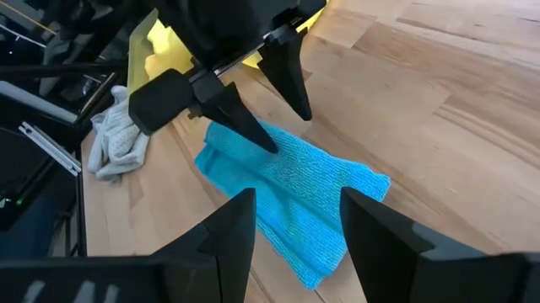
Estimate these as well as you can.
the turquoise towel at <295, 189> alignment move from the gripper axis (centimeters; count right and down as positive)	[0.8, 5.6]
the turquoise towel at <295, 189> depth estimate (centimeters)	23.3
